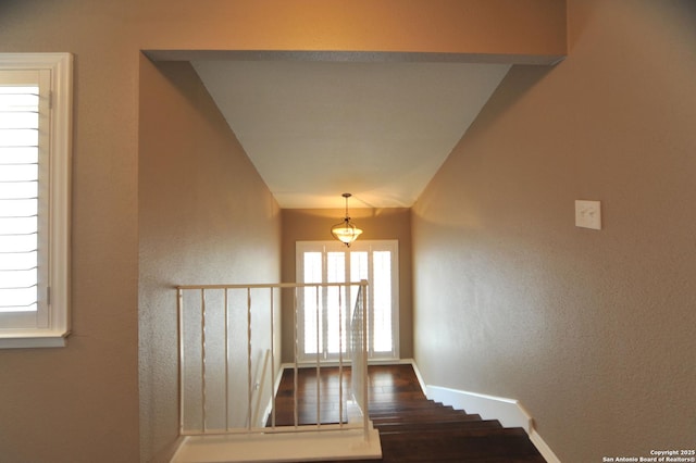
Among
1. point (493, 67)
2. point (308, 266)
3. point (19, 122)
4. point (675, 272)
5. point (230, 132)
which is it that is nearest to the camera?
point (675, 272)

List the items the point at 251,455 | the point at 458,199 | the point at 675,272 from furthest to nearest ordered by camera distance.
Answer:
the point at 458,199 > the point at 251,455 > the point at 675,272

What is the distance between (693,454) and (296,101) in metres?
2.49

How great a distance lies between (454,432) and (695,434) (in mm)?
1092

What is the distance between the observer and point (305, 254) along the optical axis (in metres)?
5.26

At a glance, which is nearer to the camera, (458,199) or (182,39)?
(182,39)

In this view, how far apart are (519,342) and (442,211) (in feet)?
5.96

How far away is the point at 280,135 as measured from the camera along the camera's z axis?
8.58ft

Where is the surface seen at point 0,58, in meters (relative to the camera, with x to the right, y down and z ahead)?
(-1.44, -0.72, 1.25)

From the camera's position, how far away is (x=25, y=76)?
49.6 inches

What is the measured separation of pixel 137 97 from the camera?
132cm

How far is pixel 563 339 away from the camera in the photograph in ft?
4.82

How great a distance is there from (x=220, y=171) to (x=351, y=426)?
1.87 m

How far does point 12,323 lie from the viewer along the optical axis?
126 centimetres

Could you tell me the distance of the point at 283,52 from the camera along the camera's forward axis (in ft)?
4.56

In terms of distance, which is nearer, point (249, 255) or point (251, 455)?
point (251, 455)

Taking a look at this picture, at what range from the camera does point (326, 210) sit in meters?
5.29

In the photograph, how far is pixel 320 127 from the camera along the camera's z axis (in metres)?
2.50

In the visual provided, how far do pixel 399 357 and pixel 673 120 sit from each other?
504 cm

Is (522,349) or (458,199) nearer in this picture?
(522,349)

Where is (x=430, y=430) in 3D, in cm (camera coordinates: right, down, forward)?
(51, 124, 187)

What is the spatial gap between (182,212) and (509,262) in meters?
1.99

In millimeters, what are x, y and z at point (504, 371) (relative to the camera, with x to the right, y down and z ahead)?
(1053, 943, 2035)
